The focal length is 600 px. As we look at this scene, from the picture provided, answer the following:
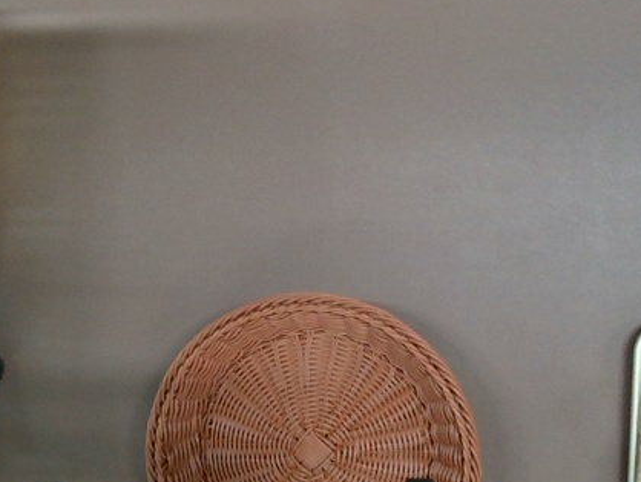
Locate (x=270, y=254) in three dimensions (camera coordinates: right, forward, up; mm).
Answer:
(-48, 570, -13)

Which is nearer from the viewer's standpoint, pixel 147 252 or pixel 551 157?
pixel 551 157

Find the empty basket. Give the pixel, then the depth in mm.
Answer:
(315,458), 542 mm

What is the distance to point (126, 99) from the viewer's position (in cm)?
59.4

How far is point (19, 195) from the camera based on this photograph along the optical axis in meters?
0.601

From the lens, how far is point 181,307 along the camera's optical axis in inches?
22.71

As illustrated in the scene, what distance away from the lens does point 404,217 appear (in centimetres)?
55.9

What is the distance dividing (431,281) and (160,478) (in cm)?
30.5

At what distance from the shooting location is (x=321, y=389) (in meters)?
0.547

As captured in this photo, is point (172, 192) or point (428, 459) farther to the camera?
point (172, 192)

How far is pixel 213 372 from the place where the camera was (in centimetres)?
54.7

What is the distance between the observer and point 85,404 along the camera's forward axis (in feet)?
1.912

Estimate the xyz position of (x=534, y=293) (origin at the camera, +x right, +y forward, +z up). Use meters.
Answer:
(0.195, 0.543, -0.049)

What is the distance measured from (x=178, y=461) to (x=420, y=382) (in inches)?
9.20

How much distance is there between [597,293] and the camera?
21.17 inches

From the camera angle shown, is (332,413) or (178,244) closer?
(332,413)

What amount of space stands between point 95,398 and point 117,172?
0.227m
